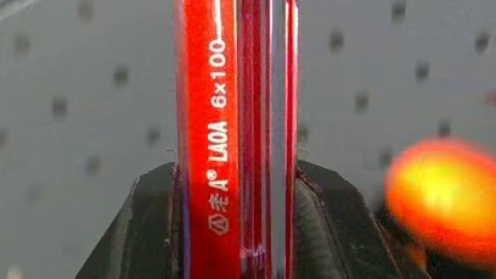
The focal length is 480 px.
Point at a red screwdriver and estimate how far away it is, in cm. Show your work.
Position in the image: (237, 168)
Opposite edges: (181, 195), (292, 193)
Apparent size = √((292 - 181)² + (195 - 193)²) = 111 px
True size ≈ 1.9 cm
Depth = focal length · true size / apparent size = 480 · 1.9 / 111 = 8.2 cm
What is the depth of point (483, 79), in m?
0.200
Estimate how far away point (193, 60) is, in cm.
7.9
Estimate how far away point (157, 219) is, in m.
0.074
